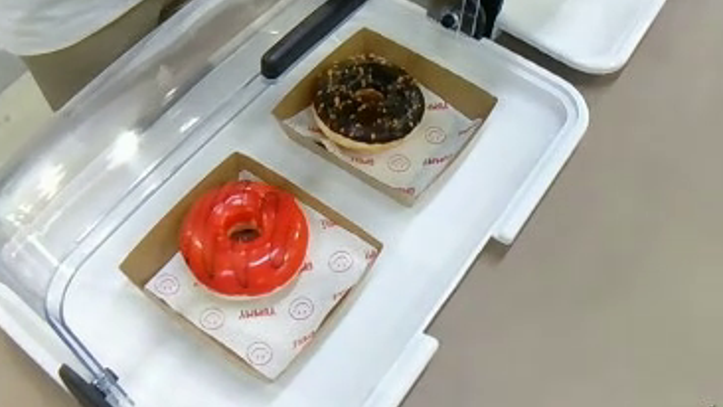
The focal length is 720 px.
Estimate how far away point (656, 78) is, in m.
0.691
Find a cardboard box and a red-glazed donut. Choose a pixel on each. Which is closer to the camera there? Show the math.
Cardboard box: pixel (473, 101), depth ≈ 60.7 cm
Red-glazed donut: pixel (243, 232), depth ≈ 49.8 cm
Depths: 49.8 < 60.7
Closer: red-glazed donut
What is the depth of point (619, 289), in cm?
55.7
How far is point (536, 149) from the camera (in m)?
0.603
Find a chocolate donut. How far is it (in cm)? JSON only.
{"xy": [368, 103], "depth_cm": 57.6}
